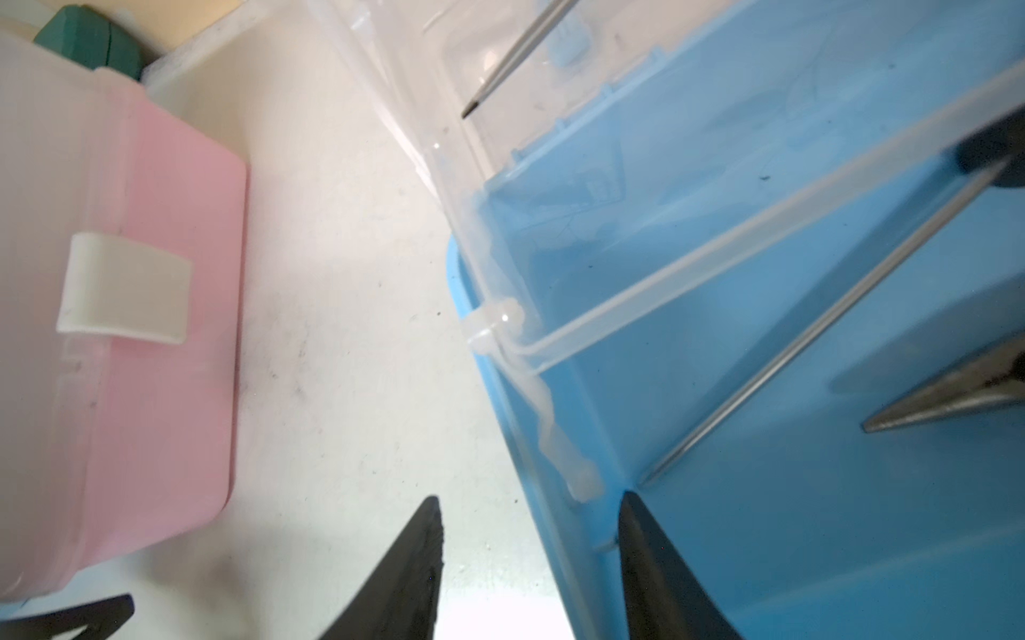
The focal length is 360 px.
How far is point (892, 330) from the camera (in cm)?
11.8
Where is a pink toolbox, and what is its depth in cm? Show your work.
Pixel: (123, 192)
Edges: (123, 76), (123, 553)
Size in the image = 553 - 76 = 477 px
Real size ≈ 24.1 cm
Distance from the camera = focal length × real size / size in the image = 360 × 24.1 / 477 = 18.2 cm
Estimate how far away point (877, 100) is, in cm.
12.0
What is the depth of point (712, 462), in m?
0.134
